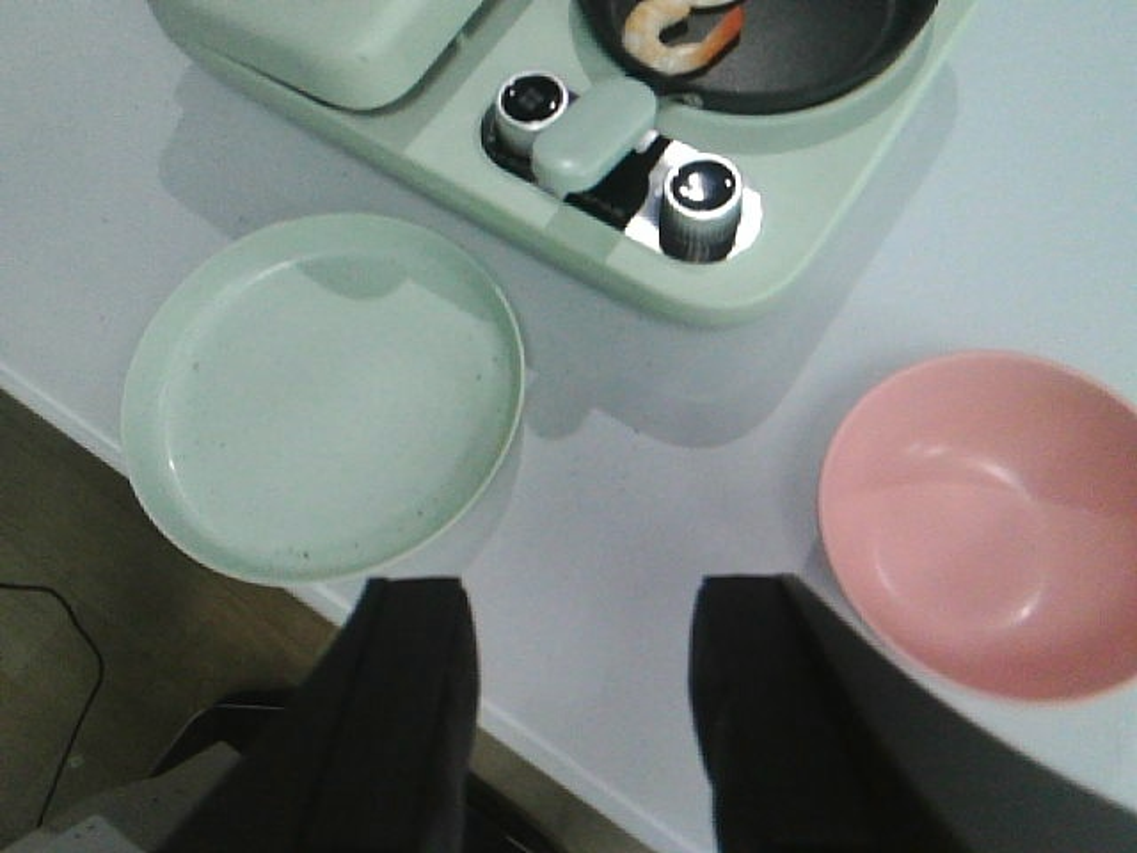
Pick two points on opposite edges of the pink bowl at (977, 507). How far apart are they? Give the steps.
Real size ≈ 12.6 cm
Edge pixels: (977, 352), (977, 688)
Size in the image = 688 - 352 = 336 px
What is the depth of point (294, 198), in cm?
46.4
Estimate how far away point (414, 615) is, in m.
0.100
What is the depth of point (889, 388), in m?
0.346
